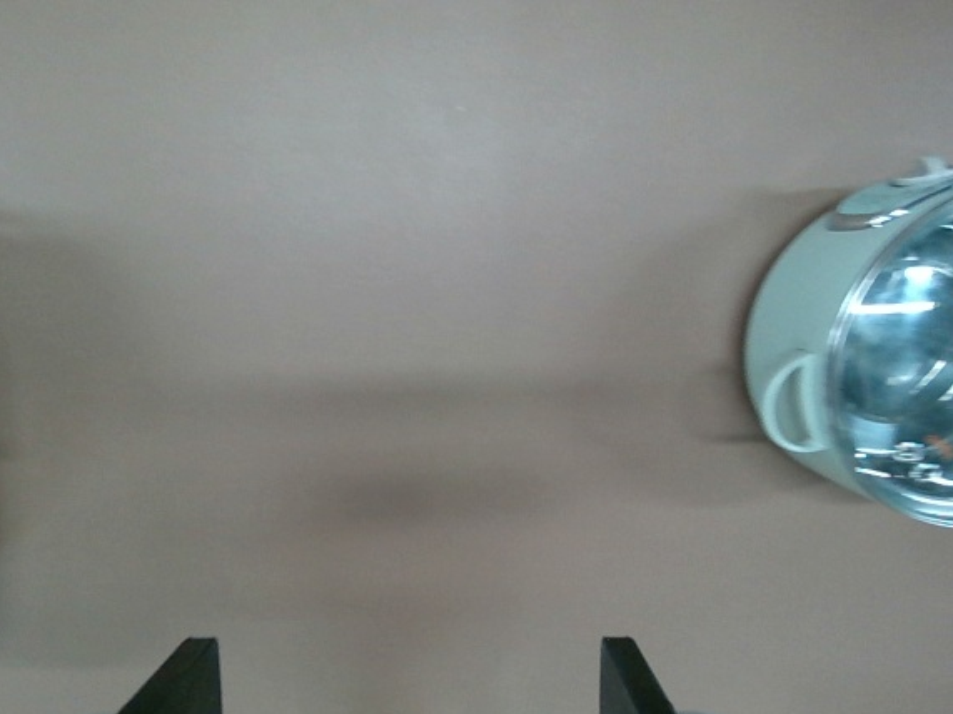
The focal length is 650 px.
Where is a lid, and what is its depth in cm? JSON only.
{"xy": [927, 299], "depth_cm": 48.3}
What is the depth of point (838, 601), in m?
0.617
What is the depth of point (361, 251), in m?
0.526
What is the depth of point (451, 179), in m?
0.516
